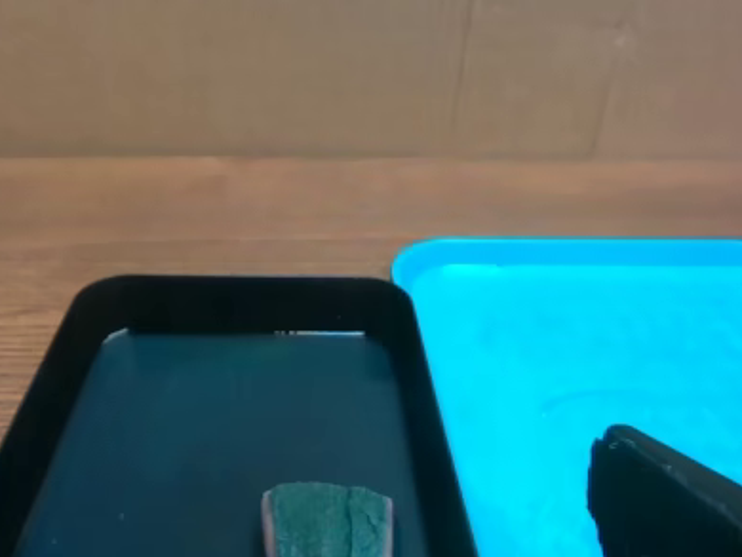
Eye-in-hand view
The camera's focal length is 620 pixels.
1. In the approach direction, what's the distance between the fingertips and the tray at pixel (712, 343)?
23.4 cm
2. In the approach direction, what's the distance between the fingertips and the sponge?
9.4 cm
3. Distance and direction, both horizontal and vertical, from the gripper's aim to the sponge?
1.3 cm to the right / 13.3 cm down
4. From the jaws, how far left or right is the tray at pixel (712, 343)?
25.3 cm to the right
